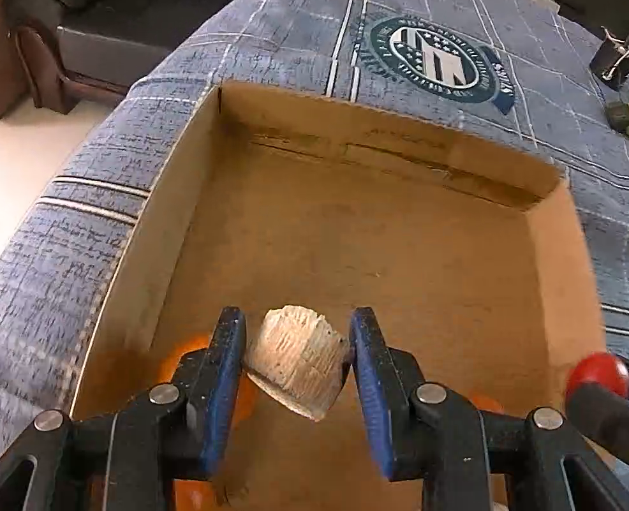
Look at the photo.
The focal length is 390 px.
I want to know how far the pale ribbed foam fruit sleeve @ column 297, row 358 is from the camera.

10.2 centimetres from the camera.

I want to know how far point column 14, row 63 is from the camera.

93.0 centimetres from the camera.

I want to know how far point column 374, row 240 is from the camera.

18.8 centimetres from the camera.

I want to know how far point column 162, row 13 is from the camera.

84.0 centimetres from the camera.

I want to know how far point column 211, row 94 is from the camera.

16.8 centimetres from the camera.

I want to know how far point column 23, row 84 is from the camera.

102.4 centimetres from the camera.

